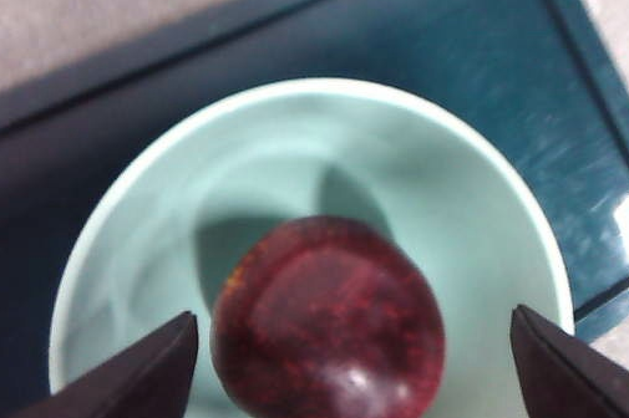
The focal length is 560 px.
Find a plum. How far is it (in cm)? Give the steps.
Pixel: (329, 353)
Opposite edges: (239, 261), (423, 414)
Span in pixels = √((423 - 239)² + (414 - 261)²) = 239 px
Physical span ≈ 6.0 cm
Distance from the camera = focal length · physical span / span in pixels = 560 · 6.0 / 239 = 14.1 cm
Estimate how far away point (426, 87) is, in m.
0.20
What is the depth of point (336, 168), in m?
0.19
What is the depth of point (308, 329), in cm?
13.0
